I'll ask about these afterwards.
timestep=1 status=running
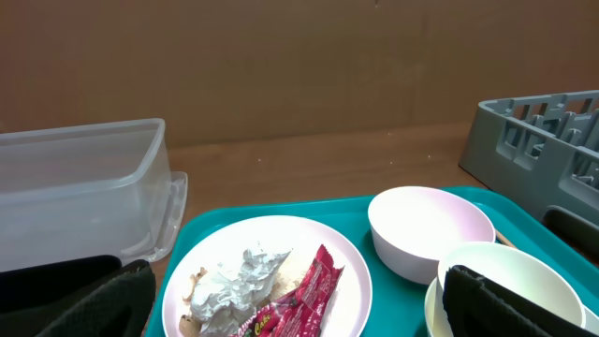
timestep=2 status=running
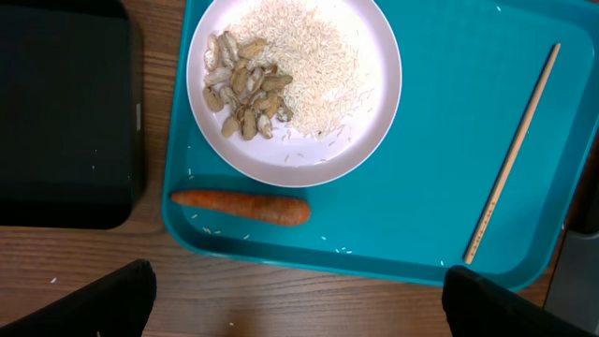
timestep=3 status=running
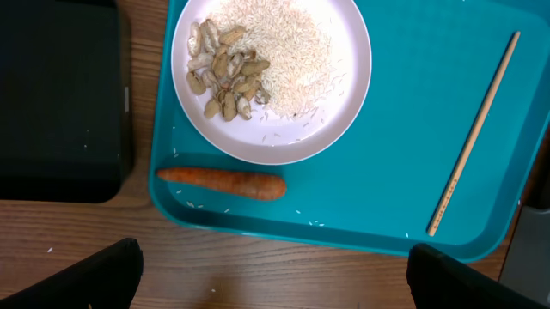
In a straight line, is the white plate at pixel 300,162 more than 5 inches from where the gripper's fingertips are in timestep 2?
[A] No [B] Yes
B
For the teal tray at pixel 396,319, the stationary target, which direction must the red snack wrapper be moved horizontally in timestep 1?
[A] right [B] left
A
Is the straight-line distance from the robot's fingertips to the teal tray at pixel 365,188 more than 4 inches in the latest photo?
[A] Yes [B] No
A
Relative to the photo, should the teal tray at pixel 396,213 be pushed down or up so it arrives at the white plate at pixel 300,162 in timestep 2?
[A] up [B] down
A
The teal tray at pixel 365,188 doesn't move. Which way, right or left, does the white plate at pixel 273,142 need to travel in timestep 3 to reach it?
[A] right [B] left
A
